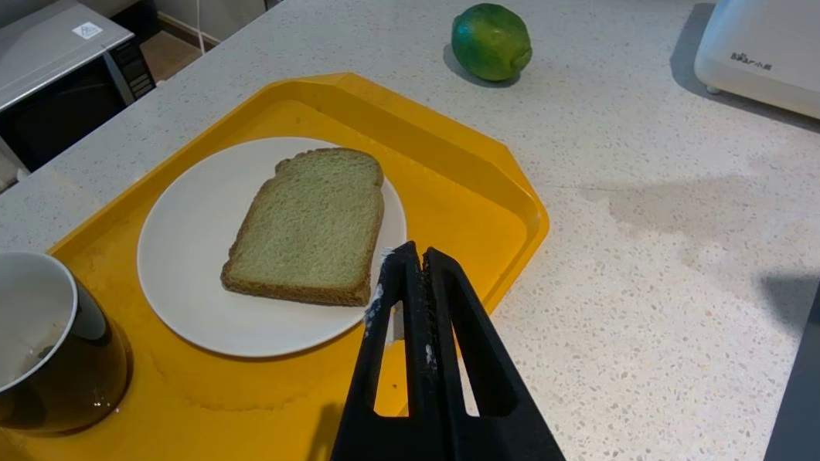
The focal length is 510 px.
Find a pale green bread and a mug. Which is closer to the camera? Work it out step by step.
Pale green bread: pixel (306, 238), depth ≈ 36.3 cm
Mug: pixel (7, 350), depth ≈ 30.6 cm
Comparison: 30.6 < 36.3
Answer: mug
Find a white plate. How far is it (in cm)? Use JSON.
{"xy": [240, 325], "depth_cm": 34.8}
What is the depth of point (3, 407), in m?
0.246
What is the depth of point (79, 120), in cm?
149.3
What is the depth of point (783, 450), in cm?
31.2
